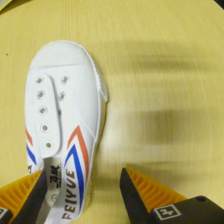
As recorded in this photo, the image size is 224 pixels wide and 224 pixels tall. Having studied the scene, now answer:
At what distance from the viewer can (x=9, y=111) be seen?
0.19m

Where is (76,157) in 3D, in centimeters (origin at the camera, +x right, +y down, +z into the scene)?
(-3.1, 4.7, 13.1)

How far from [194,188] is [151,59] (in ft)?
0.66

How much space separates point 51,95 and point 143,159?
127 mm

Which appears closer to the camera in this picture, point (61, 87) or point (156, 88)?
point (61, 87)

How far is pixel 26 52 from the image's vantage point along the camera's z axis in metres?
0.21

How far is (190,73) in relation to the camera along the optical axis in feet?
0.60

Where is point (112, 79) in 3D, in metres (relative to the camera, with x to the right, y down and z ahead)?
(0.001, -0.047, 0.189)

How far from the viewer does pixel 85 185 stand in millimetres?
132

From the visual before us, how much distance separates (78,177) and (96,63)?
15.9 cm

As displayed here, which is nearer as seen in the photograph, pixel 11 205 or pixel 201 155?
pixel 11 205

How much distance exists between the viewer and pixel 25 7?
0.770 feet

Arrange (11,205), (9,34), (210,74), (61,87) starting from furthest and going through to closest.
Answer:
(9,34)
(210,74)
(61,87)
(11,205)

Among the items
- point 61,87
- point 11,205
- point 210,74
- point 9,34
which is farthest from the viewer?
point 9,34

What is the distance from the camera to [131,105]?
18.1 centimetres

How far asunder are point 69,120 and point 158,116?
0.10 metres

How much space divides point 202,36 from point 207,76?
86mm

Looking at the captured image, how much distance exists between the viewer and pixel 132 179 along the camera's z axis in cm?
12.5

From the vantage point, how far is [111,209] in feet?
0.53

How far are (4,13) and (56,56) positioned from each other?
31.8 cm

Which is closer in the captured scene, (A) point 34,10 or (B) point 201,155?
(B) point 201,155

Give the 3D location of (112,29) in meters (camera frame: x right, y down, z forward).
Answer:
(0.007, -0.142, 0.203)

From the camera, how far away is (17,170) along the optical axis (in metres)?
0.18
